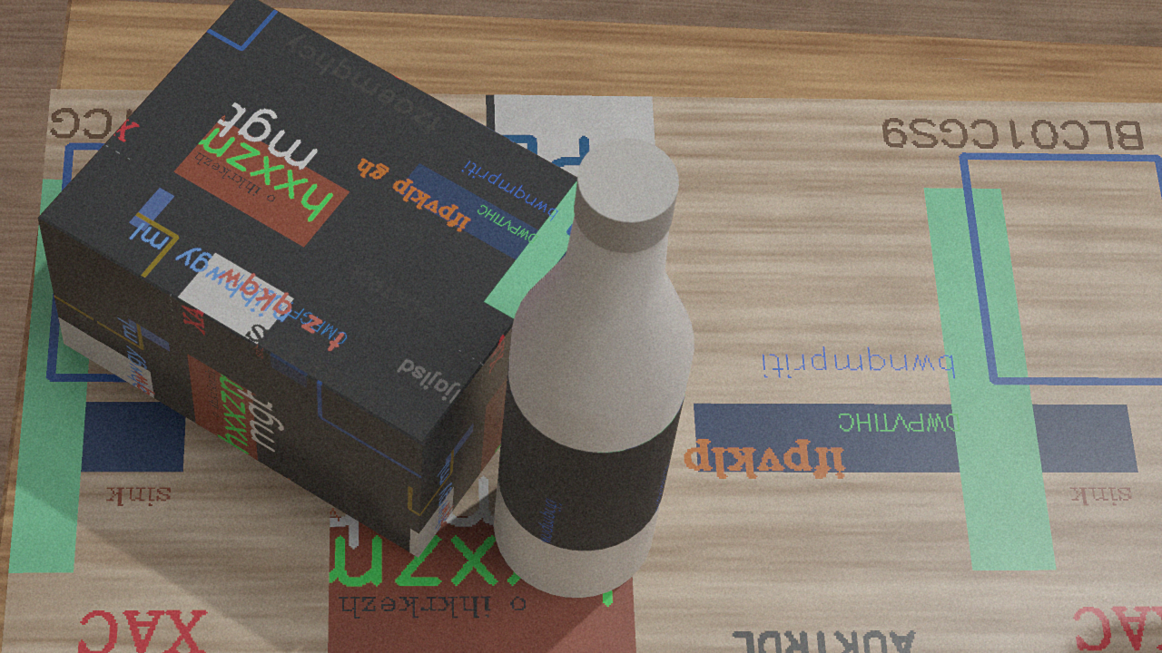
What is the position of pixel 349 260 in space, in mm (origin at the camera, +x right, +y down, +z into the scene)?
(-82, -23, 884)

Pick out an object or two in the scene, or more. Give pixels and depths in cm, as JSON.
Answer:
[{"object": "bottle", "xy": [595, 384], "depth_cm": 79.5}]

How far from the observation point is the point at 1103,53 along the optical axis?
1070 millimetres

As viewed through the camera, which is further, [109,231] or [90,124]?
[90,124]

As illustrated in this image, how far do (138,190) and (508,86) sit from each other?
0.660 ft

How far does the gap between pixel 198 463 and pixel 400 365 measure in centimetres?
11.7

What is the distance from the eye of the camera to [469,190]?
2.960 feet

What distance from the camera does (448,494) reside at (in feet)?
3.011

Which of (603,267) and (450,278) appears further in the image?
(450,278)

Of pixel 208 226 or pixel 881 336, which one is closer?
pixel 208 226

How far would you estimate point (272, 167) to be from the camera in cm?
90.1

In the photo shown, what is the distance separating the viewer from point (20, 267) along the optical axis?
191.2cm

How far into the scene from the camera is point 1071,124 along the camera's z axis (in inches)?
41.31

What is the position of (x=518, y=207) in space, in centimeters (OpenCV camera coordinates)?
(-2.2, -4.3, 90.0)

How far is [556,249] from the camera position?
35.13 inches

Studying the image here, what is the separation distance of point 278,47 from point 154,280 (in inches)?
4.31

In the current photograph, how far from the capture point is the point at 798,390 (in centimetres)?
97.4

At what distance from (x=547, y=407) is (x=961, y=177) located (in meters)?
0.292
